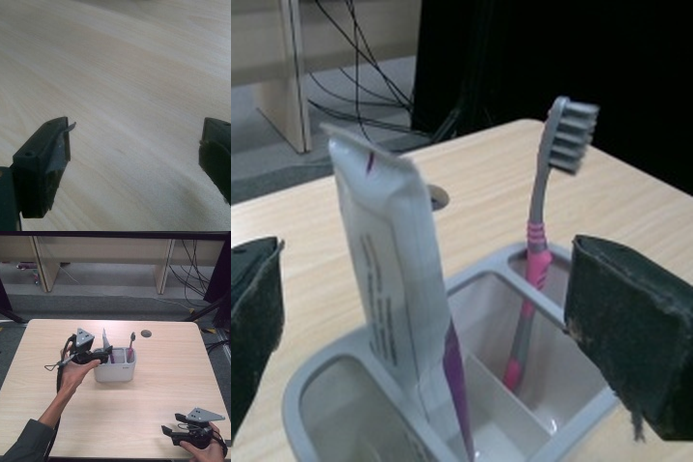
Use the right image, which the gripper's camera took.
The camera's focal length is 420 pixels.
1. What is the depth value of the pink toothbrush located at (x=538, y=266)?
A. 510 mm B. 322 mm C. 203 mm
C
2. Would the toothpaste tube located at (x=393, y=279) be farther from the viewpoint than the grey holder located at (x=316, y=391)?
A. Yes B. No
B
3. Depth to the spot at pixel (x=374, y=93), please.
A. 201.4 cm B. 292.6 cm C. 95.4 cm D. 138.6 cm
A
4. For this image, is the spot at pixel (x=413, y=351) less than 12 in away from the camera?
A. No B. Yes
B
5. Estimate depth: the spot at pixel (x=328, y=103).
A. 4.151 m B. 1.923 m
B
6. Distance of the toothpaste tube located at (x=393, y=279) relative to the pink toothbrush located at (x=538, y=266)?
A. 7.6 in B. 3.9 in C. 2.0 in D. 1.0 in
B
